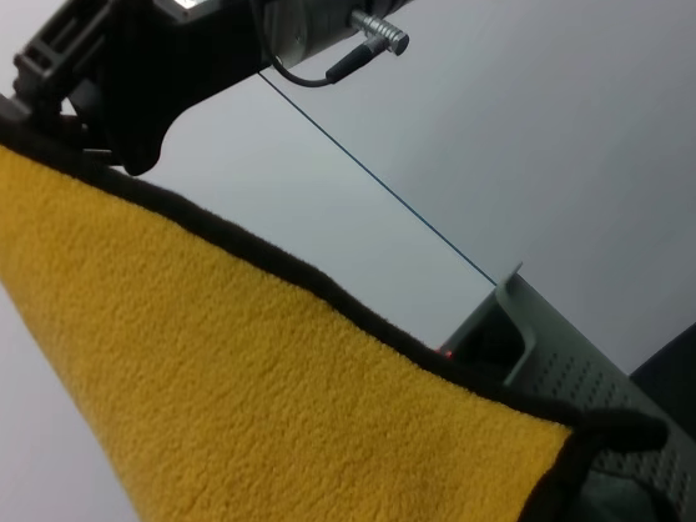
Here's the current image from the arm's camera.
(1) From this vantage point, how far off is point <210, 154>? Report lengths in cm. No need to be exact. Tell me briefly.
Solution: The range from the camera to point <210, 154> is 82cm.
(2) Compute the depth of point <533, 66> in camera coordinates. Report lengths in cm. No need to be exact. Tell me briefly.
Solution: The z-distance from the camera to point <533, 66> is 82cm.
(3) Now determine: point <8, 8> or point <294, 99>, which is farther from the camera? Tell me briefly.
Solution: Checking point <8, 8> against point <294, 99>, the farther from the camera turns out to be point <294, 99>.
